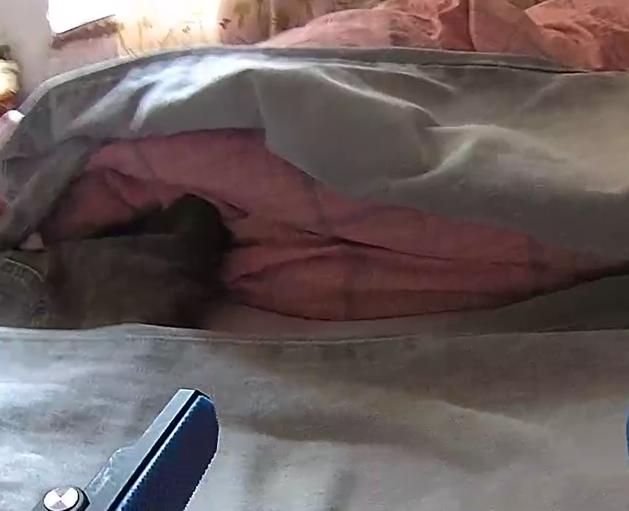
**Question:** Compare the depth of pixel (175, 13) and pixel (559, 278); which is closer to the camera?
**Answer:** pixel (559, 278)

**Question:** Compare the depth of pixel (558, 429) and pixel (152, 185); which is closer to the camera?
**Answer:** pixel (558, 429)

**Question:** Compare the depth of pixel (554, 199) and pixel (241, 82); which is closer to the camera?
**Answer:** pixel (554, 199)

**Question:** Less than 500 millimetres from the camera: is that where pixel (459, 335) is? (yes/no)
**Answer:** Yes.

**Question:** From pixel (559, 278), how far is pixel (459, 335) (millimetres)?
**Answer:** 70

